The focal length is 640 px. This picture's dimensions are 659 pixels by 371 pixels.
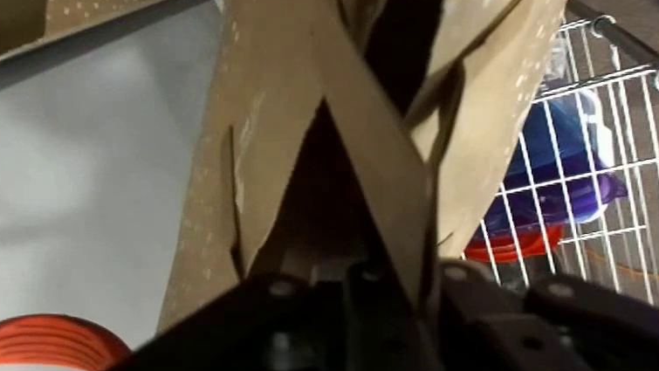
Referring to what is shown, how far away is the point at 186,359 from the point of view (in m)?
0.10

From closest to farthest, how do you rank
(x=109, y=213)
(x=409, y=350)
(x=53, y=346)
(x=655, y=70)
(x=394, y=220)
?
(x=409, y=350), (x=394, y=220), (x=53, y=346), (x=655, y=70), (x=109, y=213)

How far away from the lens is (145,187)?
39.17 inches

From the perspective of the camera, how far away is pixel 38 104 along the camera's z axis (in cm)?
84.7

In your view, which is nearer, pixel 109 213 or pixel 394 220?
pixel 394 220

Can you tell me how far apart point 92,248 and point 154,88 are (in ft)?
1.31

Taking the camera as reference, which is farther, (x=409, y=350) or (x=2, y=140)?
(x=2, y=140)

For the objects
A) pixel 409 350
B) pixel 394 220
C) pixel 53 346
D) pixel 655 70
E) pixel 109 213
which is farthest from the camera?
pixel 109 213

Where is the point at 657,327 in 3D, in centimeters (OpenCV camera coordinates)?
(5.6, 2.4, 11.5)

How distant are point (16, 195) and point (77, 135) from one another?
0.557 feet

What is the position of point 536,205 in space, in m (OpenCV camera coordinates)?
(0.273, 0.027, 0.884)

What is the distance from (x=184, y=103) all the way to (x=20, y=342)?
988 mm

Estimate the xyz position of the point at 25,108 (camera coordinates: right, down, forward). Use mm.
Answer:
(-404, -103, 819)

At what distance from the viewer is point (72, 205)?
0.83 m

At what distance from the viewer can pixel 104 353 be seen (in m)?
0.26

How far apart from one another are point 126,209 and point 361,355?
0.89m

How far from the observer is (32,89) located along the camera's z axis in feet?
2.78

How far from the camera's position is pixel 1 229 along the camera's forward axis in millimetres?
708

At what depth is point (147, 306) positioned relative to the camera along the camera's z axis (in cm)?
89.1

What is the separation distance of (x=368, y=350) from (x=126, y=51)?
110.0cm

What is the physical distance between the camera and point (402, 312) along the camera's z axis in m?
0.11

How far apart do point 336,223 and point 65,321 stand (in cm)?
16.2
